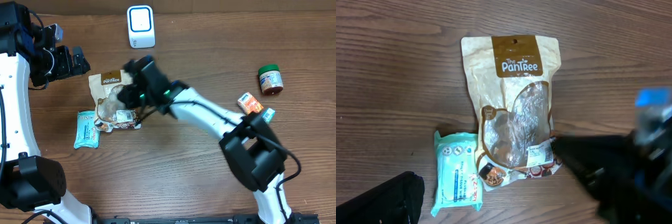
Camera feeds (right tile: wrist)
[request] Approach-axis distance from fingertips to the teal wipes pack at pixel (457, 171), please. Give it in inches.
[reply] Around 6.0in.
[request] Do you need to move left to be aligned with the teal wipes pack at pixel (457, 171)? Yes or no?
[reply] Yes.
